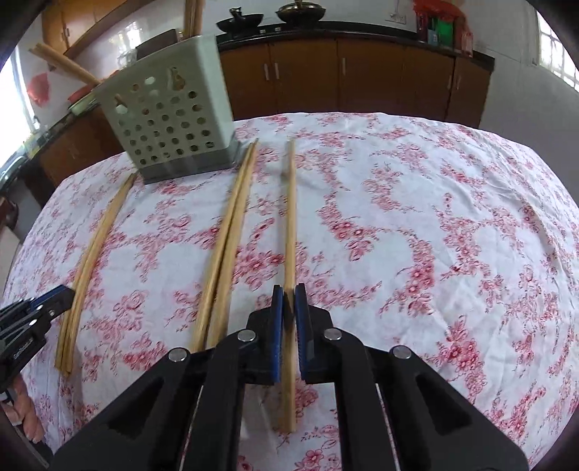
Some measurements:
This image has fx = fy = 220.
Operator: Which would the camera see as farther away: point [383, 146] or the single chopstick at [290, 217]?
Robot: Point [383, 146]
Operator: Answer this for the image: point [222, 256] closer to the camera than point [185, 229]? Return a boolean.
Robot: True
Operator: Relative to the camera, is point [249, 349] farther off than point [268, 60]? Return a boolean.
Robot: False
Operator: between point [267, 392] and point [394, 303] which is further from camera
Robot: Point [394, 303]
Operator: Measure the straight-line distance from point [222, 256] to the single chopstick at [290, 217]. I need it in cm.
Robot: Roughly 5.8 cm
